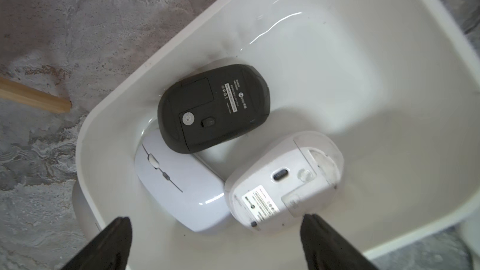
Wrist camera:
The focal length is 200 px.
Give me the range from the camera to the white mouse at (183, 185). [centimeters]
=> The depth is 18.0 cm.
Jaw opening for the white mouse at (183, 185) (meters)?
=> About 0.056 m across.
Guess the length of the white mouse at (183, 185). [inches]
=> It's about 4.2 in long.
